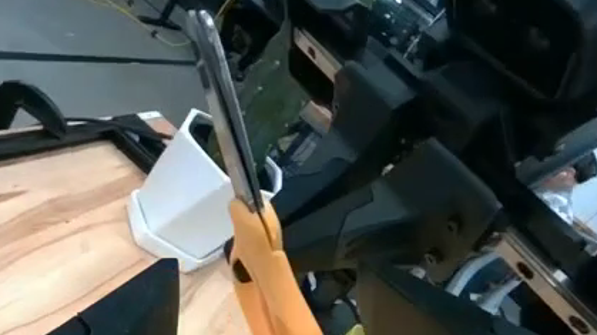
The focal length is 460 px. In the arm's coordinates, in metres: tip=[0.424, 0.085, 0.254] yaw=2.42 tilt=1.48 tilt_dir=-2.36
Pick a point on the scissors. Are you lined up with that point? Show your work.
Scissors: pixel (282, 324)
Going straight down, the gripper lands: below the image
Error right in the image ≈ 0.013 m
Error up in the image ≈ 0.005 m
Image right, in the arm's axes = (cos(yaw), sin(yaw)) = (cos(2.42), sin(2.42)) = (-0.751, 0.661)
Image up, in the arm's axes = (-sin(yaw), cos(yaw)) = (-0.661, -0.751)
Move = error right × image right + error up × image up = 0.013 × (-0.751, 0.661) + 0.005 × (-0.661, -0.751) = (-0.013, 0.005) m
Goal = tip + move = (0.424, 0.085) + (-0.013, 0.005) = (0.411, 0.090) m
Length of the move = √((-0.013)² + 0.005²) = 0.014 m
Lined up (within 0.02 m)? 0.014 < 0.02, so yes
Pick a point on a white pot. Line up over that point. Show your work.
White pot: pixel (181, 225)
Going straight down, the gripper lands: below the image
Error right in the image ≈ 0.048 m
Error up in the image ≈ 0.348 m
Image right, in the arm's axes = (cos(yaw), sin(yaw)) = (cos(2.42), sin(2.42)) = (-0.751, 0.661)
Image up, in the arm's axes = (-sin(yaw), cos(yaw)) = (-0.661, -0.751)
Move = error right × image right + error up × image up = 0.048 × (-0.751, 0.661) + 0.348 × (-0.661, -0.751) = (-0.266, -0.230) m
Goal = tip + move = (0.424, 0.085) + (-0.266, -0.230) = (0.158, -0.145) m
Length of the move = √((-0.266)² + (-0.230)²) = 0.352 m
Lined up to begin with (within 0.02 m)? 0.352 ≥ 0.02, so no
